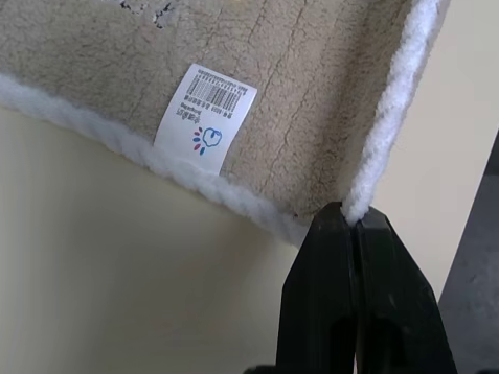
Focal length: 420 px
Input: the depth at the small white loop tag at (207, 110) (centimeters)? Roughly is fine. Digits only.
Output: 14
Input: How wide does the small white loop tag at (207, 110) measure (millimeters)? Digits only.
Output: 25
